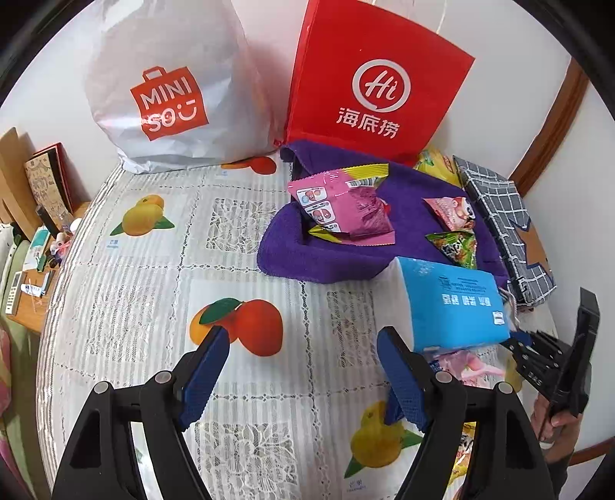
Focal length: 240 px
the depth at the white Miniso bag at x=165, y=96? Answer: Approximately 0.19 m.
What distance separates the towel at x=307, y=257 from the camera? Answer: Approximately 0.21 m.
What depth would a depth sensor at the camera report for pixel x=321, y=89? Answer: Approximately 0.25 m.
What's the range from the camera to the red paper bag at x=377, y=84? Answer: Approximately 0.24 m.
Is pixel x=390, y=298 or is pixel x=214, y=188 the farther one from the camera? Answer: Pixel x=214, y=188.
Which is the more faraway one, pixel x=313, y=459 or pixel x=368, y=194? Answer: Pixel x=368, y=194.
